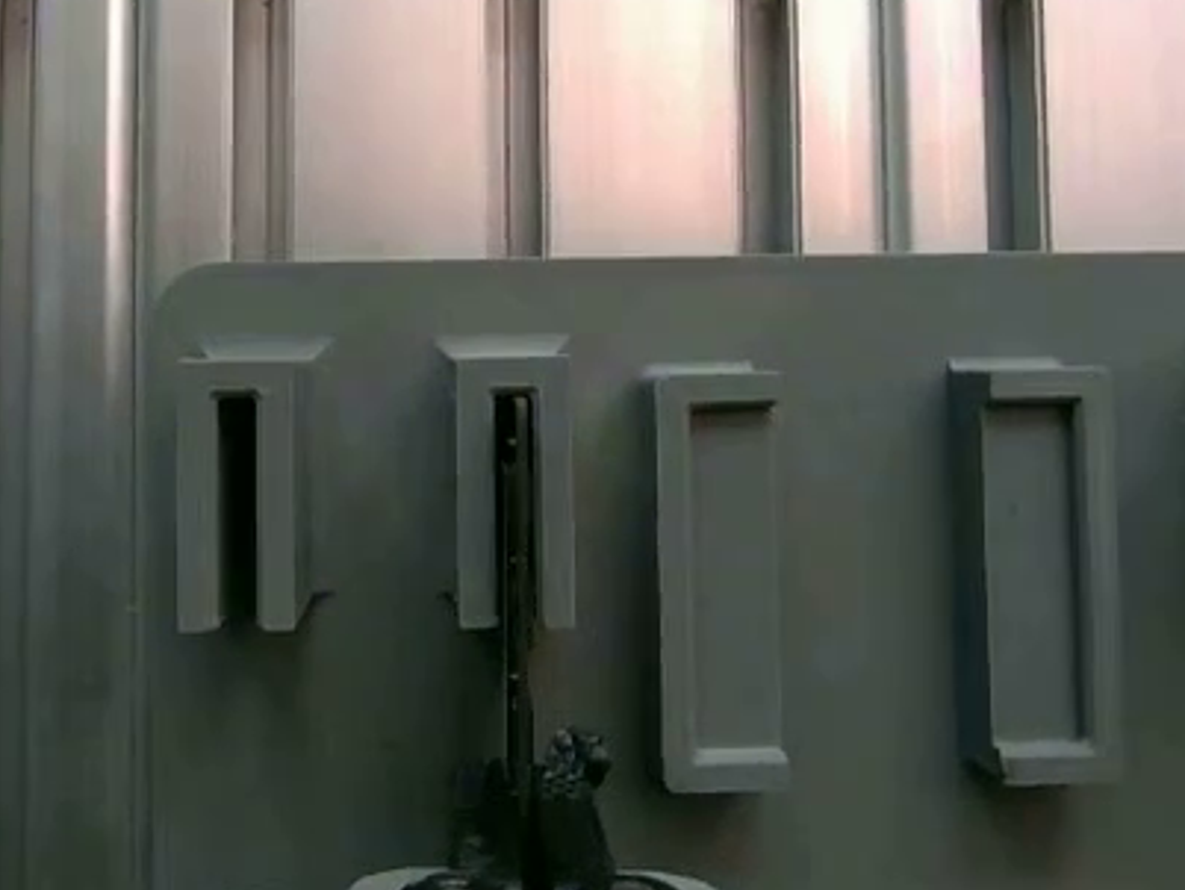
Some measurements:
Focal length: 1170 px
- Would you need to subtract from the grey rectangular slot holder at 1033,431's x-coordinate to reach the centre's x?
- Yes
- If the robot turns its camera a little to the left, does the grey plastic holder plate at 894,523 move toward the middle of the view?
- No
- Would taping a card over the left half of the image leave the grey rectangular slot holder at 1033,431 mostly uncovered?
- Yes
